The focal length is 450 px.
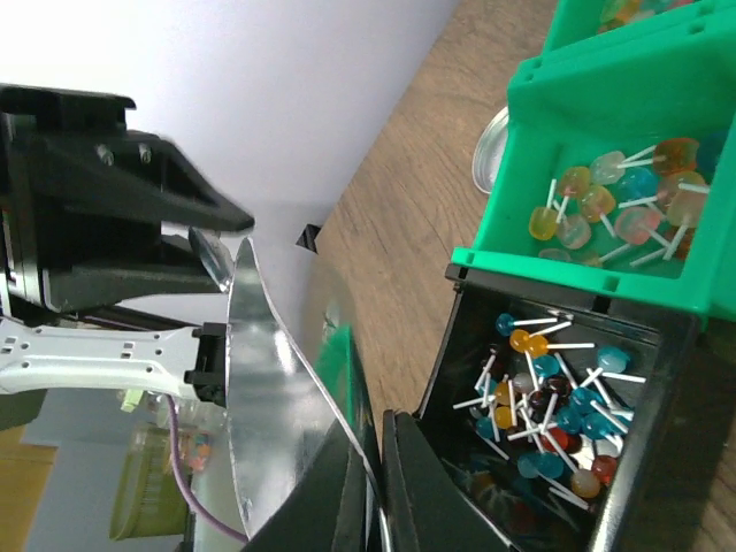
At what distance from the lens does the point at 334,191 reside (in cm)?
72.7

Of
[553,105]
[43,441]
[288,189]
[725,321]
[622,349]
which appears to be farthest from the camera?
[43,441]

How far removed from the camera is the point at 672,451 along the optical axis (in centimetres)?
17.7

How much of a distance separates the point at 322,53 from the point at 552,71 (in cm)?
42.2

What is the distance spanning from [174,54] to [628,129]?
52.7 centimetres

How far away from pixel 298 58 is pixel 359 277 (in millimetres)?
306

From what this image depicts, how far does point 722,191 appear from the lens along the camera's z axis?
159mm

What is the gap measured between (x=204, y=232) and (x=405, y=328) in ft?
0.93

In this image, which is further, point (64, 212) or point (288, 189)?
point (288, 189)

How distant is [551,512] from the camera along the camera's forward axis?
243mm

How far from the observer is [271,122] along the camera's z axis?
63.7 centimetres

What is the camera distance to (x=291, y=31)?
0.57 meters

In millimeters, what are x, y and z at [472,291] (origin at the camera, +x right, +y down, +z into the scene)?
(72, 11, 306)

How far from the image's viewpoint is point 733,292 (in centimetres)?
17.8

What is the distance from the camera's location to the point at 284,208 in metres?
0.73

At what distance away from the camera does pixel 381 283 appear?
0.50 m

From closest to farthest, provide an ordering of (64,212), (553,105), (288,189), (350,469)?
1. (350,469)
2. (64,212)
3. (553,105)
4. (288,189)

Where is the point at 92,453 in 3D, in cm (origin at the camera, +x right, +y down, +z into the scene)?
(-188.9, 122.9, 307.0)

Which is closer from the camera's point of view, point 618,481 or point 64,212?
point 618,481

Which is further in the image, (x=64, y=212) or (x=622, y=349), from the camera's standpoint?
(x=622, y=349)

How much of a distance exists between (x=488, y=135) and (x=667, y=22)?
8.09 inches

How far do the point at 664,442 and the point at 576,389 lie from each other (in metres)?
0.08

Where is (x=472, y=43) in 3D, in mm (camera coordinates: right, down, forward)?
(115, -251, 480)
